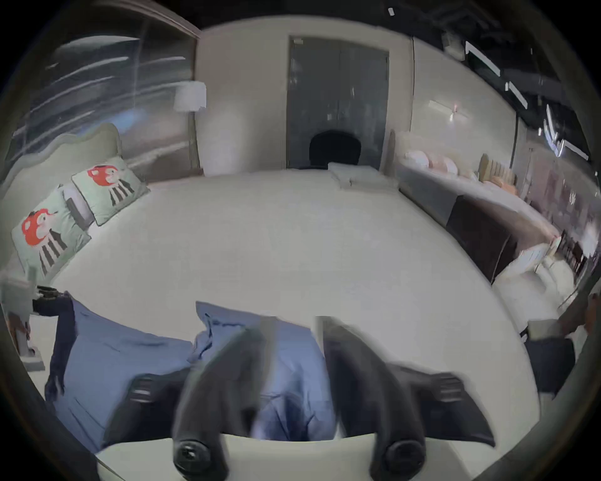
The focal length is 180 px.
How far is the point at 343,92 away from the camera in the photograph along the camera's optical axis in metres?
1.85

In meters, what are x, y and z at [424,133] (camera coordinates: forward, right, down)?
(2.060, 1.987, -1.726)

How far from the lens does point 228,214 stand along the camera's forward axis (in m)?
0.51

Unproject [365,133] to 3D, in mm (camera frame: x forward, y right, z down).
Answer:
(2194, 957, -1587)

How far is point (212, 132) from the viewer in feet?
6.75

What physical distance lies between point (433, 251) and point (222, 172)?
2.77m

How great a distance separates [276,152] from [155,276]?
2445 mm

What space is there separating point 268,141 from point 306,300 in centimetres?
250.8

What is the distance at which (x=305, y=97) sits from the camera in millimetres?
1891

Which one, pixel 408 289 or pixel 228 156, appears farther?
pixel 228 156

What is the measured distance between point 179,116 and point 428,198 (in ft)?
10.31

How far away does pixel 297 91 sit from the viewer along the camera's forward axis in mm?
1842

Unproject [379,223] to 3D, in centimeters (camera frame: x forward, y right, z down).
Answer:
(48.3, 22.9, -5.1)

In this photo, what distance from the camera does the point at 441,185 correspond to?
1.31 m

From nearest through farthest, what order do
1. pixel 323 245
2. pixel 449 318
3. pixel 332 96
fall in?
pixel 449 318 → pixel 323 245 → pixel 332 96

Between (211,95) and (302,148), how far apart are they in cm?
160.3

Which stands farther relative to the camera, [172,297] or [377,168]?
[377,168]

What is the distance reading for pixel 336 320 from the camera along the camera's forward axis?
0.24 meters

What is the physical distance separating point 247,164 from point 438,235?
100.43 inches

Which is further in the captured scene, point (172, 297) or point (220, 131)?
point (220, 131)

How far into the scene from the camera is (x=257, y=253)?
1.196 feet

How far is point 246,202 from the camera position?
59.1cm

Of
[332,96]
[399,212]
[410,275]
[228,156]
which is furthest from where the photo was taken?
[228,156]
